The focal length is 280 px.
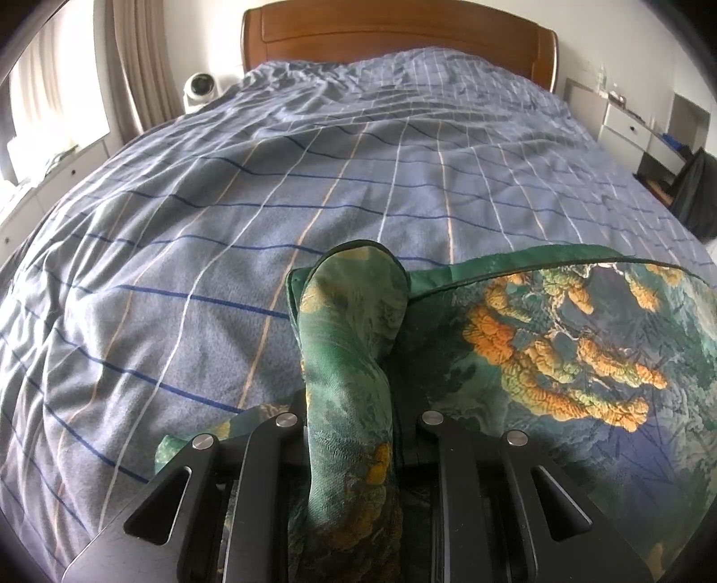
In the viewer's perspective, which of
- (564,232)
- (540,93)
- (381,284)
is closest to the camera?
(381,284)

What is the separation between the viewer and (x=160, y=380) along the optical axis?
10.7 centimetres

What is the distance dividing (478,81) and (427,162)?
102.9 centimetres

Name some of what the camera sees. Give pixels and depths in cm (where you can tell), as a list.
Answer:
- blue-grey bedspread (268, 202): 20.0 cm
- brown wooden headboard (395, 32)
- large garment (559, 358): 10.9 cm

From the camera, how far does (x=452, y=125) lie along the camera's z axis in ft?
1.193

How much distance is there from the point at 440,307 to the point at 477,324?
0.067 feet

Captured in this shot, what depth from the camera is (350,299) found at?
0.330 feet

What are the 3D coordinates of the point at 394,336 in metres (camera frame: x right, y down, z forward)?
(0.016, 0.016, 0.115)

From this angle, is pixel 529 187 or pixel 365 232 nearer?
pixel 365 232

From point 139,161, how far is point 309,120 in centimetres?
31.8

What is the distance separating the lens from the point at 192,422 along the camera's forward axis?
9.6 cm

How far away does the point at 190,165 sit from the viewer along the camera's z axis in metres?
0.204

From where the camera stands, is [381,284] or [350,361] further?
[381,284]

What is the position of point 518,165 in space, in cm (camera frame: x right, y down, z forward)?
(21.2, -17.3, 28.9)

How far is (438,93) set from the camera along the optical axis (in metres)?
0.786

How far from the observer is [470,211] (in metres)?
0.201

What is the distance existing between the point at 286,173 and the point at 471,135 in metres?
0.301

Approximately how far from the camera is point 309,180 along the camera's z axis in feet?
0.725
